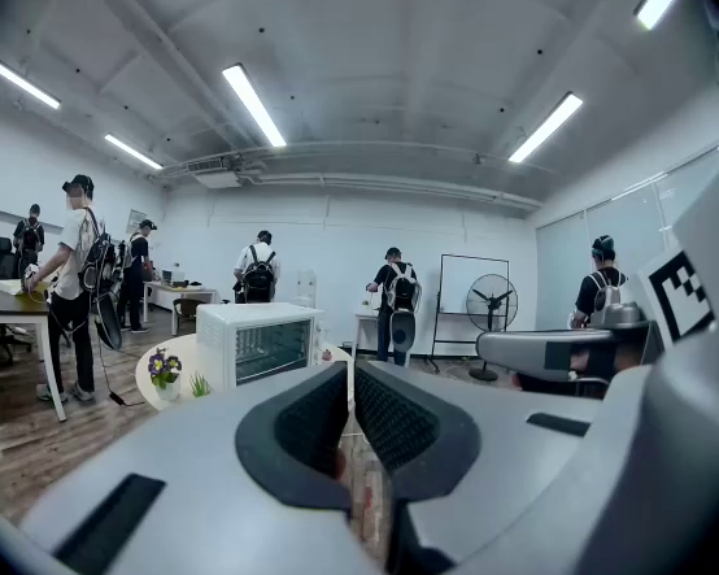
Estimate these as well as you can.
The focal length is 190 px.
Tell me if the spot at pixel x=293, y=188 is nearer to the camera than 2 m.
no
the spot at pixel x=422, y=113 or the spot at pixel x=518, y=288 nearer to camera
the spot at pixel x=422, y=113
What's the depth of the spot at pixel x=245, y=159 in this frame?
2.74 m
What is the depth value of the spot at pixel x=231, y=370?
0.45 m
